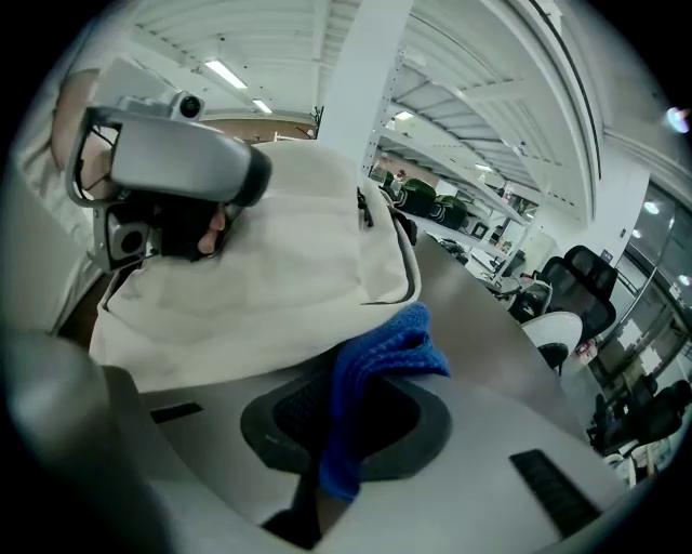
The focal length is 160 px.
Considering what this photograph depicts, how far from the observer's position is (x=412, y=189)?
1003 mm

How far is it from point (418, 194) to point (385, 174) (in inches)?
14.61

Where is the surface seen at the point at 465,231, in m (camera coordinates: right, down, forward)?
(1.026, -0.421, 1.252)

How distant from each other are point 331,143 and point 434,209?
0.961 meters

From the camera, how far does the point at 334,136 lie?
0.543m

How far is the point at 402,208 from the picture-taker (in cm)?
108.7

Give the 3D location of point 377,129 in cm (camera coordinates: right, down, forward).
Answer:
(12.6, -69.4, 59.7)

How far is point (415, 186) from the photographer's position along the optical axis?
1.006 meters

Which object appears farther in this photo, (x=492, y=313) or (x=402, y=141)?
(x=402, y=141)

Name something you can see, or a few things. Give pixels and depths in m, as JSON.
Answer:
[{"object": "folded blue cloth", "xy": [378, 364], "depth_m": 0.083}]

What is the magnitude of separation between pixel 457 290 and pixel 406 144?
79.1cm

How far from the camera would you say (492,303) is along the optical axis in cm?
31.1

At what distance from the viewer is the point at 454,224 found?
47.41 inches

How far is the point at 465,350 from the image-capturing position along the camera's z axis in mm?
182

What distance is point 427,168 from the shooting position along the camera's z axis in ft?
3.995

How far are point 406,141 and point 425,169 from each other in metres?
0.774
